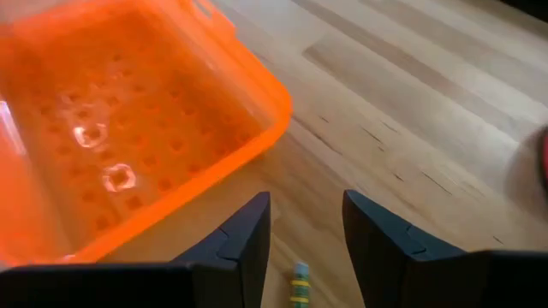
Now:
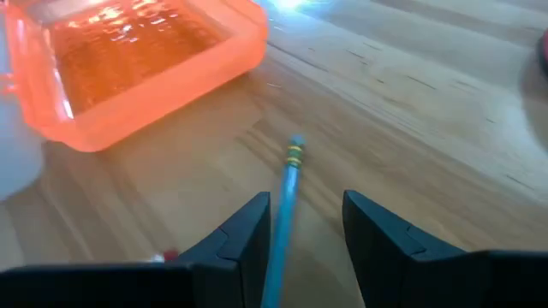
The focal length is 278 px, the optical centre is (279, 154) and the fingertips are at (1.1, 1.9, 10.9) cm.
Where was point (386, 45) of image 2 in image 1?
[403, 127]
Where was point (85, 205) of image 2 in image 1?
out of view
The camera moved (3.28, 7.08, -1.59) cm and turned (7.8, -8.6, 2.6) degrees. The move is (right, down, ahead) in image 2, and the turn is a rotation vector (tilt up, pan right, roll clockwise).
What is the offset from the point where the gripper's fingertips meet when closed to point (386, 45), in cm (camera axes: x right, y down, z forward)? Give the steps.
Same point in image 1: (403, 127)
Lens distortion: small
Without the rotation = (403, 127) rotated by (-7.8, 8.6, -2.6) degrees = (456, 157)
Shift in y = 157 − 45 = 112 px
Pixels from centre = 157 − 154 = 3 px
Depth = (focal length × move down − pixels from centre × move ahead) ÷ shift = (278 × 7.08 − 3 × (-1.59)) ÷ 112 = (1968.24 − (-4.77)) ÷ 112 = 1973.01 ÷ 112 = 17.6 cm
Right of the camera ≈ 6.9 cm
Down from the camera ≈ -7.0 cm
From the fingertips = (right, down, depth) − fingertips = (6.9, -7.0, 17.6) − (1.1, 1.9, 10.9) = (5.8, -8.9, 6.7) cm
Would the fingertips close on that exact spot? no
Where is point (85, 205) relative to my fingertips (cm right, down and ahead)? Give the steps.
Same point in image 1: out of view, so can't triangulate
Depth by eye ≈ 13.3 cm
Right of the camera = (x − centre x) × depth ÷ focal length = (85 − 279) × 13.3 ÷ 278 = -9.3 cm
Down from the camera = (y − centre y) × depth ÷ focal length = (205 − 154) × 13.3 ÷ 278 = 2.4 cm
From the fingertips = (right, down, depth) − fingertips = (-9.3, 2.4, 13.3) − (1.1, 1.9, 10.9) = (-10.4, 0.5, 2.4) cm
Would the fingertips close on that exact spot? no
